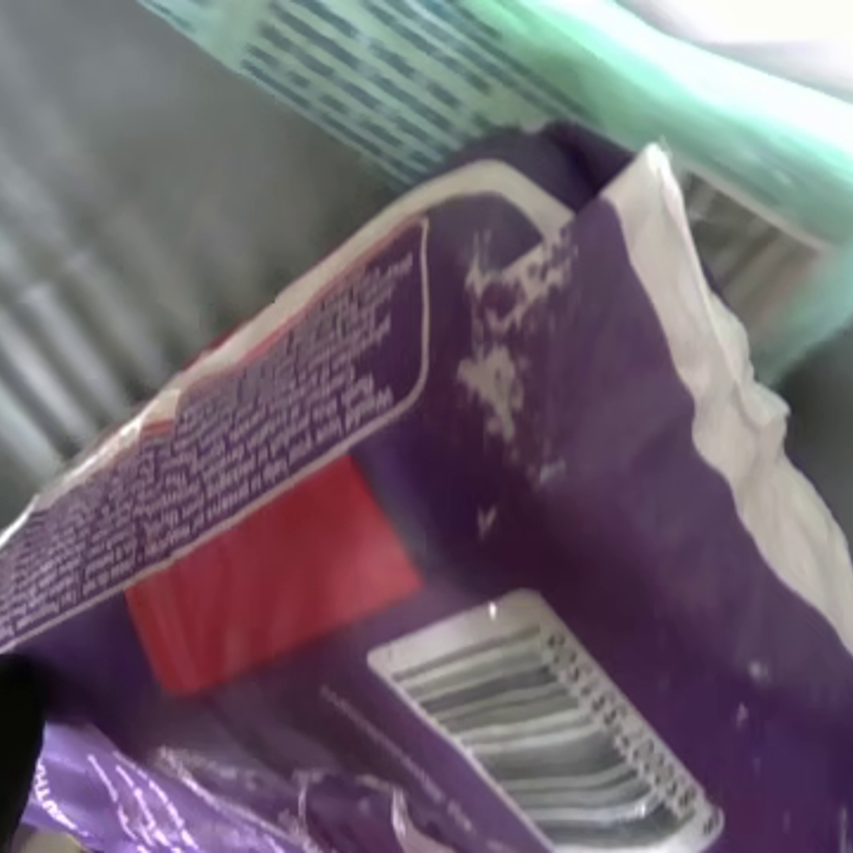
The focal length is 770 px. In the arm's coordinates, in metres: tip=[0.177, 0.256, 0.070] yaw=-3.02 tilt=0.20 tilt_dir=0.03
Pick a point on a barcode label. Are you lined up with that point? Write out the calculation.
Barcode label: at (498, 676)
Where the gripper would land: (422, 701)
Offset right in the image ≈ 0.011 m
Offset up in the image ≈ 0.022 m
Image right, in the arm's axes = (cos(yaw), sin(yaw)) = (cos(-3.02), sin(-3.02)) = (-0.993, -0.121)
Image up, in the arm's axes = (-sin(yaw), cos(yaw)) = (0.121, -0.993)
Move = offset right · image right + offset up · image up = 0.011 · (-0.993, -0.121) + 0.022 · (0.121, -0.993) = (-0.008, -0.023) m
Target = tip + move = (0.177, 0.256) + (-0.008, -0.023) = (0.169, 0.233) m
Distance to move = √((-0.008)² + (-0.023)²) = 0.024 m
Lined up (within 0.02 m)? 0.024 ≥ 0.02, so no
